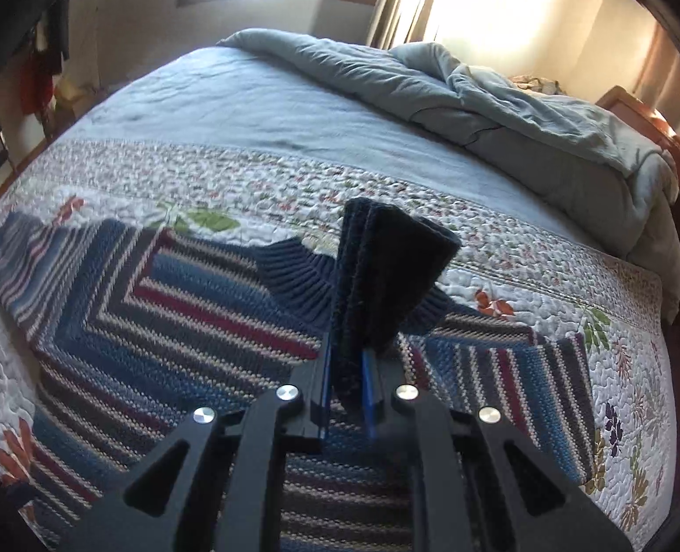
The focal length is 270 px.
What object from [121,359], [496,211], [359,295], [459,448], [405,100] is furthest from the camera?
[405,100]

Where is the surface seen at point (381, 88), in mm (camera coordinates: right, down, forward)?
(101, -467, 545)

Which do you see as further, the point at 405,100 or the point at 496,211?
the point at 405,100

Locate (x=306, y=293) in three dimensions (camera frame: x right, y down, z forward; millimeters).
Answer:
(-30, 16, 238)

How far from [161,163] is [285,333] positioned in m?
0.362

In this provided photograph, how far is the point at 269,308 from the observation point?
22.2 cm

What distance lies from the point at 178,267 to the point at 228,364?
0.111 meters

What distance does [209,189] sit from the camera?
0.318 meters

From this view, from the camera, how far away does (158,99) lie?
0.488 metres

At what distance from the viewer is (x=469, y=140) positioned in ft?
1.645

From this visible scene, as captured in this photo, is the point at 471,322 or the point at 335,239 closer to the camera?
the point at 471,322

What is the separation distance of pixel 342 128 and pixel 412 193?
0.231 metres

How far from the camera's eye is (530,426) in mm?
170

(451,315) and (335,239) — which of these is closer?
(451,315)

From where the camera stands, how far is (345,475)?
14.8 centimetres

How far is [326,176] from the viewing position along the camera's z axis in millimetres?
370

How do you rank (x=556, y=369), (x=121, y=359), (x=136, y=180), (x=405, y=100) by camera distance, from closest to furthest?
(x=121, y=359) < (x=556, y=369) < (x=136, y=180) < (x=405, y=100)

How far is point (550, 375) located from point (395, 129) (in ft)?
1.792

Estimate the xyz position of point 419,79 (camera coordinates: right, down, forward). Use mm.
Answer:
(195, -494, 522)

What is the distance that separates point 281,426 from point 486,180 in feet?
1.797

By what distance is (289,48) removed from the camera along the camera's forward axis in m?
0.650

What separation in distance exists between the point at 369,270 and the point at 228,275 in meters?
0.175

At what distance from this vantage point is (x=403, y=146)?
19.05 inches
